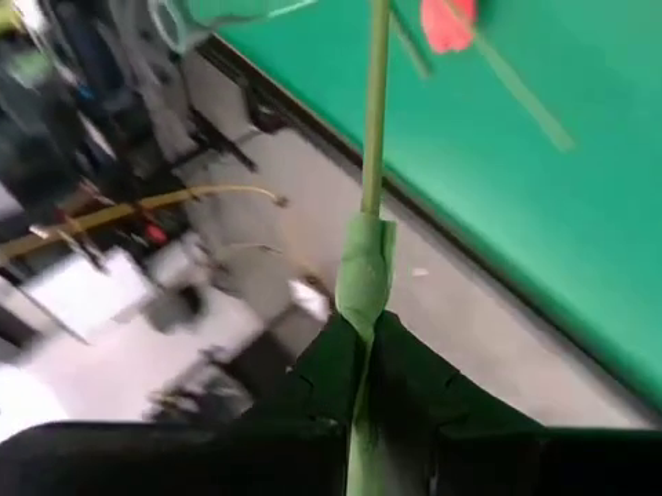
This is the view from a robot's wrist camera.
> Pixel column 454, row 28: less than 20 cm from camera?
No
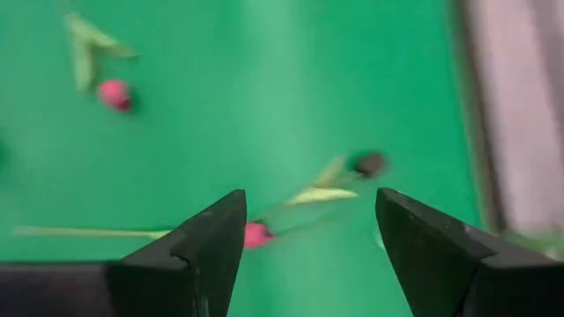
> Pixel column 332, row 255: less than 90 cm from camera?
Yes
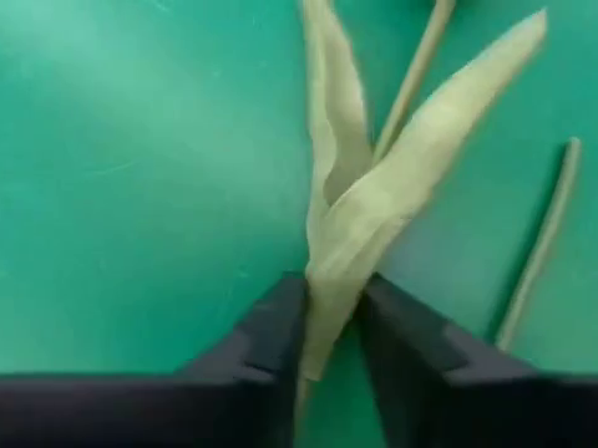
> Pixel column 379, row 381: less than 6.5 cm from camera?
No
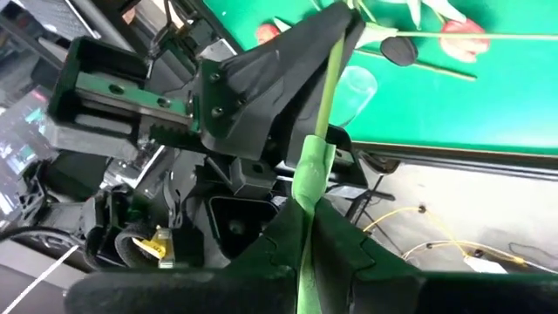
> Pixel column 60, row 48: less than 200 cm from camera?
Yes
